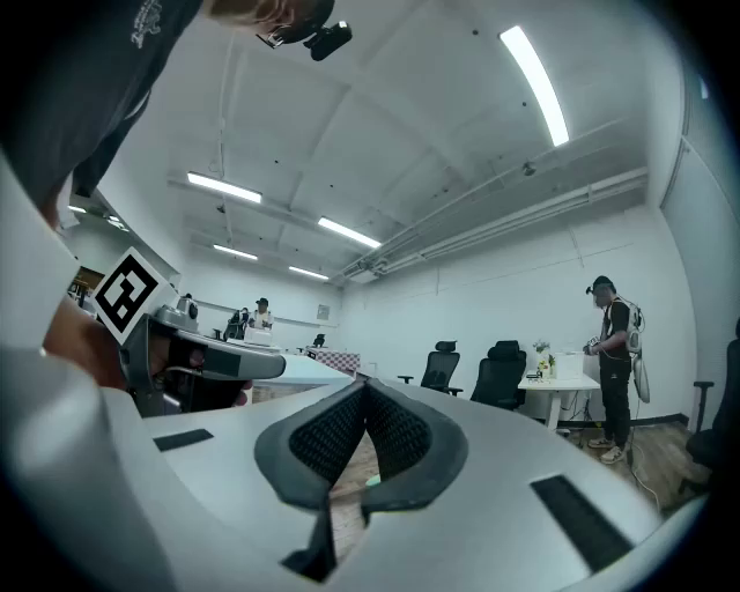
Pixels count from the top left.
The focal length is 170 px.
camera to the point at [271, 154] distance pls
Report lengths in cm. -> Approximately 214.0 centimeters.
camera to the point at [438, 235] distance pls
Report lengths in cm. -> Approximately 348.3 centimeters.
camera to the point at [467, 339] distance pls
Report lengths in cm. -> Approximately 258.8 centimeters.
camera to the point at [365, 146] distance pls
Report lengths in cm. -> Approximately 212.8 centimeters.
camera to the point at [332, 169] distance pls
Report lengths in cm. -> Approximately 251.0 centimeters.
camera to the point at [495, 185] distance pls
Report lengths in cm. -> Approximately 208.0 centimeters.
